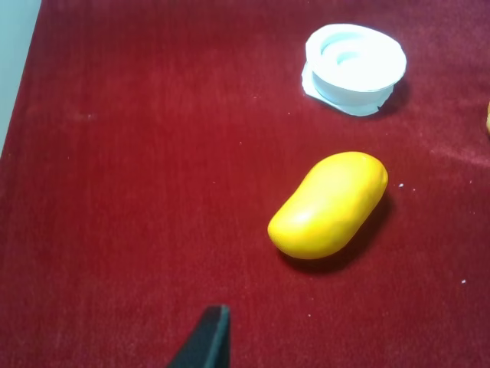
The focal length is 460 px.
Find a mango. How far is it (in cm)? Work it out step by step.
Pixel: (341, 191)
Edge pixels: (301, 182), (358, 228)
Size in the image = sqrt((358 - 301)^2 + (228 - 182)^2) = 73 px
True size ≈ 5.2 cm
Depth = focal length * true size / size in the image = 460 * 5.2 / 73 = 32.8 cm
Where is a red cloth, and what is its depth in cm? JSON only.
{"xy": [165, 126], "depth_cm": 39.5}
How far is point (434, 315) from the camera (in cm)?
31.9
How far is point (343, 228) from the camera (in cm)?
31.8
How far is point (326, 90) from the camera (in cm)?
41.6
